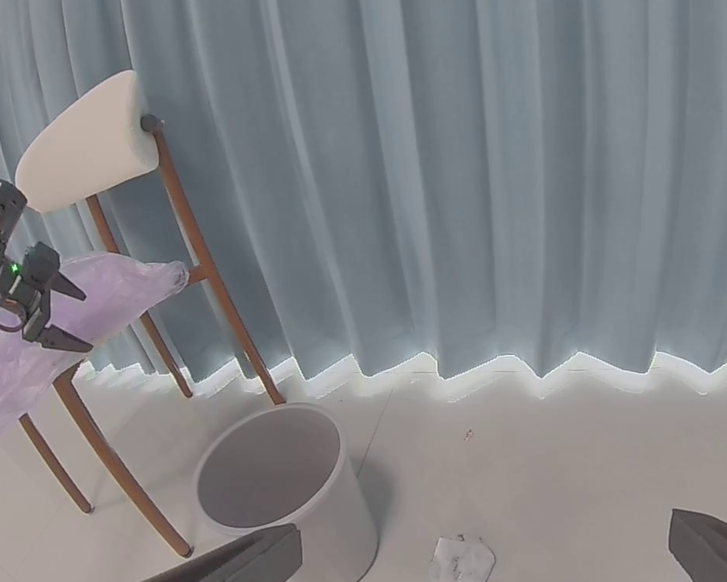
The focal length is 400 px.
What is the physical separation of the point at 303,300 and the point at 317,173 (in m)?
0.326

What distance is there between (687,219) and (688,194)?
5.3 centimetres

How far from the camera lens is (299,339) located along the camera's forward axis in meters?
1.049

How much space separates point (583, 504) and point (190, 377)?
1108mm

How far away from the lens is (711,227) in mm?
573

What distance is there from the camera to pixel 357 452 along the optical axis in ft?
2.791

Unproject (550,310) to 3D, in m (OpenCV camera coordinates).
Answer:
(0.403, 0.038, 0.807)

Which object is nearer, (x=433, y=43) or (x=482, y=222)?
(x=433, y=43)

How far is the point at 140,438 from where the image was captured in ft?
3.509

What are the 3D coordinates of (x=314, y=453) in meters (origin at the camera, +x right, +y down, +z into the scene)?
(-0.088, 0.258, 0.636)

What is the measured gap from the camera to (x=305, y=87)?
0.758 m

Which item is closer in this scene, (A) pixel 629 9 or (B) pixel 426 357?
(A) pixel 629 9

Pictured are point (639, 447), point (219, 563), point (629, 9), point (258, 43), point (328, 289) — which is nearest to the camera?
point (219, 563)

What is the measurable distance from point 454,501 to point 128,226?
98.0 centimetres

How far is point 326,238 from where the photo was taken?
89.6cm

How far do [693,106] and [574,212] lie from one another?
0.305 m

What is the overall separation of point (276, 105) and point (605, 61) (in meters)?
0.627

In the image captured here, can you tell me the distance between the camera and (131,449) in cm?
103.4

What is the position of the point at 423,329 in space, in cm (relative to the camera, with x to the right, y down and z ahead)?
(14.3, 9.3, 97.7)

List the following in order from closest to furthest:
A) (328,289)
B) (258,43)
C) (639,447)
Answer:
(639,447) → (258,43) → (328,289)

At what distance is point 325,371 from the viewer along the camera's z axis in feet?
3.858

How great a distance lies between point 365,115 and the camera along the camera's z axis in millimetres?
792
